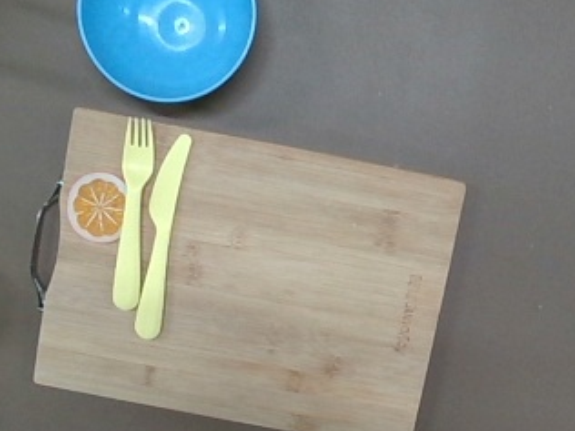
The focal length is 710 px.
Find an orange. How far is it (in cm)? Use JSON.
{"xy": [95, 206], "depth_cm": 58.1}
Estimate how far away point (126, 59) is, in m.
0.557
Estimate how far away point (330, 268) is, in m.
0.593
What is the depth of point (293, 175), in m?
0.584
